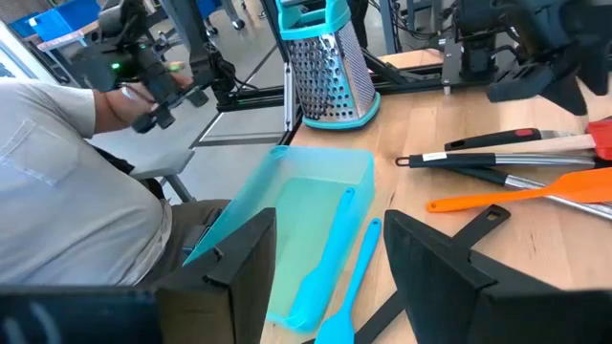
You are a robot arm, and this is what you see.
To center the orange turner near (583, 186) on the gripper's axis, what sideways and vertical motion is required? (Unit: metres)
0.305 m right, 0.084 m down.
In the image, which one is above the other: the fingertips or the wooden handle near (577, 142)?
The wooden handle near (577, 142).
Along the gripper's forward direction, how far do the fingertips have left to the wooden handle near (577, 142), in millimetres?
About 279 mm.
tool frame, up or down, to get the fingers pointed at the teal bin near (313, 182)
Down.
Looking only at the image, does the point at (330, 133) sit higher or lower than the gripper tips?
Higher.
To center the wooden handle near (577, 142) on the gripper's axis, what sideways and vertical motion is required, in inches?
13.1 in right, 1.9 in down.
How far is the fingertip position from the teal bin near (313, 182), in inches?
About 16.8 in.
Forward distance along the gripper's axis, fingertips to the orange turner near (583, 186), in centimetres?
About 22.4 cm.
